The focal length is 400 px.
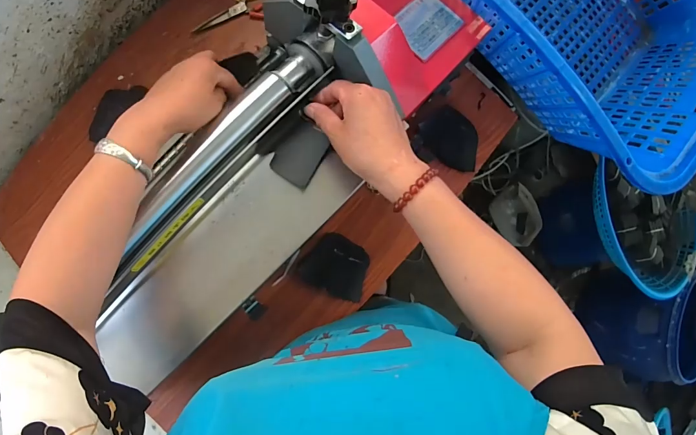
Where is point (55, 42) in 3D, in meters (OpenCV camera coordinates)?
(-0.456, -0.301, 0.469)

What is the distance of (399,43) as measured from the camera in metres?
0.396

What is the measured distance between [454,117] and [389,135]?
1.103 feet

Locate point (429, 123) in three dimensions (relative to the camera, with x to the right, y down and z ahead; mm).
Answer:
(136, -152, 627)

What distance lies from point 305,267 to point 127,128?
0.349 m

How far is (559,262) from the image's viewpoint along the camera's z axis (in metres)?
1.544

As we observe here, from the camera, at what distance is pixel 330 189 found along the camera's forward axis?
434 millimetres

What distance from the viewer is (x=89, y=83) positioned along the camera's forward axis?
572 mm

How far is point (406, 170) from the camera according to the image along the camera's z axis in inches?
13.16

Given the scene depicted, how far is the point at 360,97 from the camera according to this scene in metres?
0.338

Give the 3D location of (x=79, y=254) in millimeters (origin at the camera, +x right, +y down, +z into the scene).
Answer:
(-208, 28, 258)

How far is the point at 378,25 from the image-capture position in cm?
37.7

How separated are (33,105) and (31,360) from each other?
557 millimetres

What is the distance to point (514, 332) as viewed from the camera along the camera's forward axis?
1.003ft

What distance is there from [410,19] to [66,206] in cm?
43.1

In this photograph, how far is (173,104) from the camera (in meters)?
0.308

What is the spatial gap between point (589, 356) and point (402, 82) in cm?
32.4
